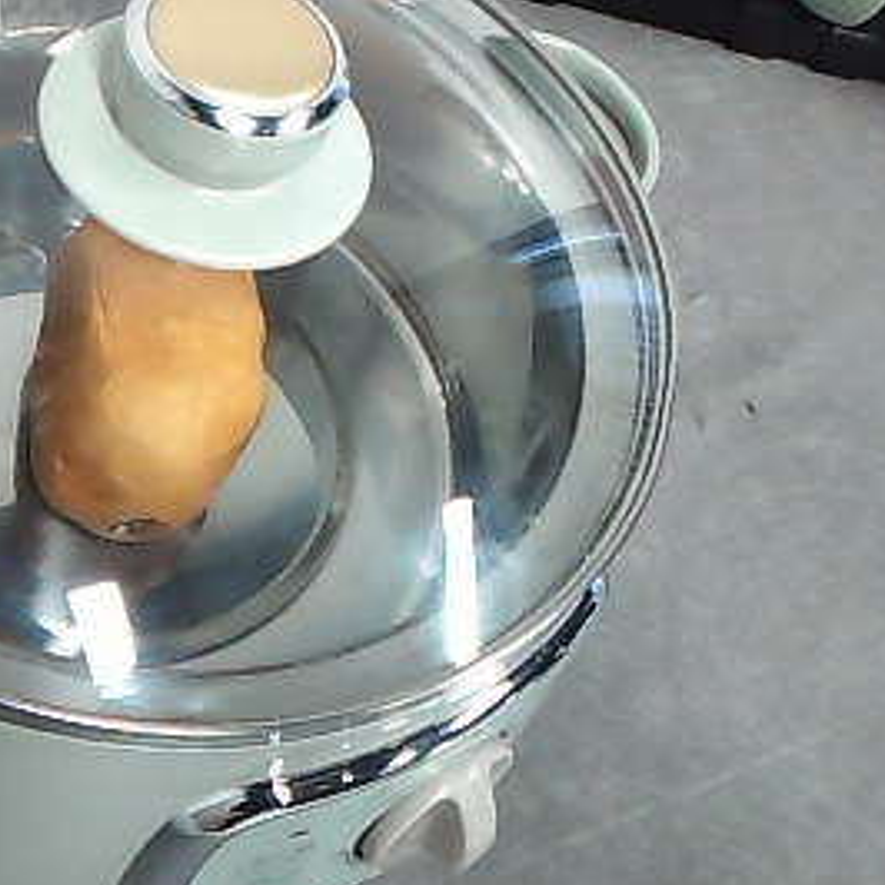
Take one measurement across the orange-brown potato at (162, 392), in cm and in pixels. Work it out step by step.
Physical size ≈ 5.7 cm
Endpoints: (34, 365), (261, 414)
Size in pixels = √((261 - 34)² + (414 - 365)²) = 232 px
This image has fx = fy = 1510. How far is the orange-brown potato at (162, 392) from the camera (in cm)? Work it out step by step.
Distance from the camera = focal length · physical size / size in pixels = 1510 · 5.7 / 232 = 37.1 cm
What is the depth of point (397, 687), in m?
0.296
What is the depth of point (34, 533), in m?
0.393
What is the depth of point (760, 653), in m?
0.487
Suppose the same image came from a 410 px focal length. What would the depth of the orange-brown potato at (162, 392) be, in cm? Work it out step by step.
Distance from the camera = focal length · physical size / size in pixels = 410 · 5.7 / 232 = 10.1 cm
